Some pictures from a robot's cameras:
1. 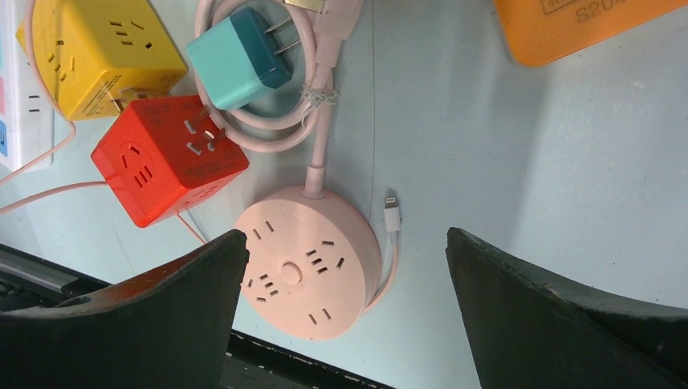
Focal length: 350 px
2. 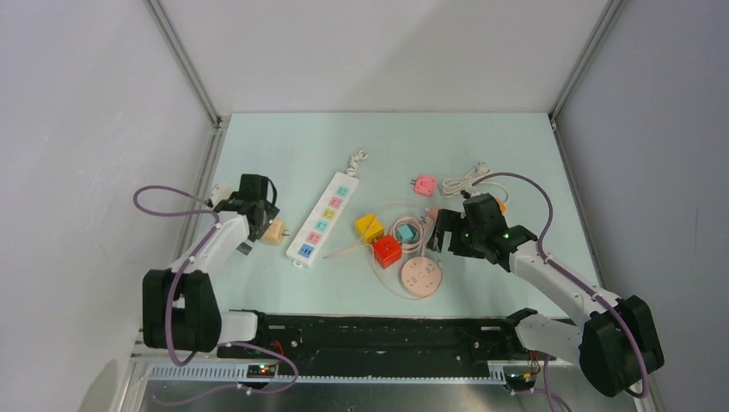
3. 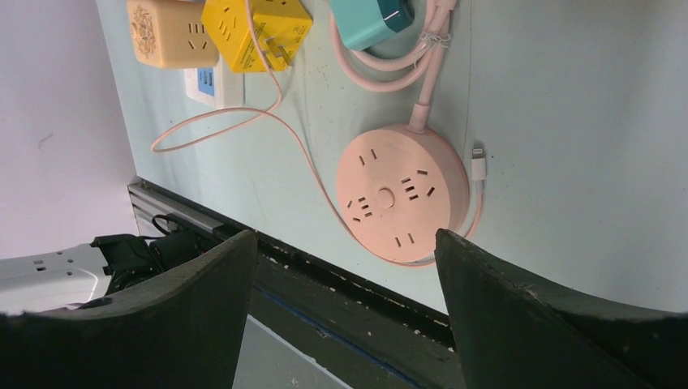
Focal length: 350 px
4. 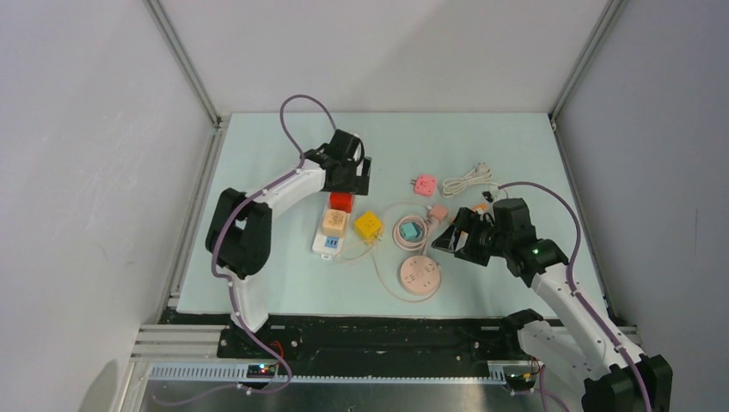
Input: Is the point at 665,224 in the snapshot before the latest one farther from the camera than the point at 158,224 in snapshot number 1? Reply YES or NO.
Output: NO
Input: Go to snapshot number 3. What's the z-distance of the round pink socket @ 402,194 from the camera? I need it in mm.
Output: 244 mm
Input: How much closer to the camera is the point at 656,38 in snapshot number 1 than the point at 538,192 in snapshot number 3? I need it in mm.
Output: 70 mm
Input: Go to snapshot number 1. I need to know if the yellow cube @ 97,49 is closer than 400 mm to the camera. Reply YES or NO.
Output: YES
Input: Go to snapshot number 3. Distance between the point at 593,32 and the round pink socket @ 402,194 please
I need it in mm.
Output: 137 mm
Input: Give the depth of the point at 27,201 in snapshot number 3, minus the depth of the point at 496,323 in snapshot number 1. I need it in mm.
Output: 545 mm
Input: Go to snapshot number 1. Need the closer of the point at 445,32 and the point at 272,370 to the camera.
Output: the point at 445,32
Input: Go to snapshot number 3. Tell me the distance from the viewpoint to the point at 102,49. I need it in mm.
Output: 681 mm
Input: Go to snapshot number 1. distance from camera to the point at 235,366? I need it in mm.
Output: 324 mm
